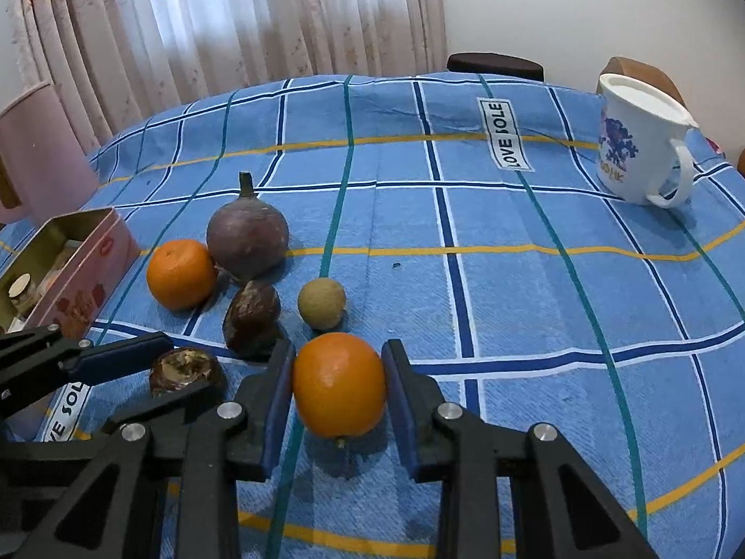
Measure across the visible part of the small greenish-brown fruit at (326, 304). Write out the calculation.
Actual size ≈ 2.3 cm
Edges: (297, 304), (345, 304)
Apparent size = 345 − 297 = 48 px
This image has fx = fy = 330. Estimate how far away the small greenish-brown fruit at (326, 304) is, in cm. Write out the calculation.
Distance from the camera = focal length × actual size ÷ apparent size = 330 × 2.3 ÷ 48 = 15.8 cm
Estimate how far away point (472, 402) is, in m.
0.12
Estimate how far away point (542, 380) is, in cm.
11.8
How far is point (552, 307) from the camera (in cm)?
14.4
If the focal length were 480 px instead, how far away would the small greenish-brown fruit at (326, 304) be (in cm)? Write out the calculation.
Distance from the camera = focal length × actual size ÷ apparent size = 480 × 2.3 ÷ 48 = 23.0 cm
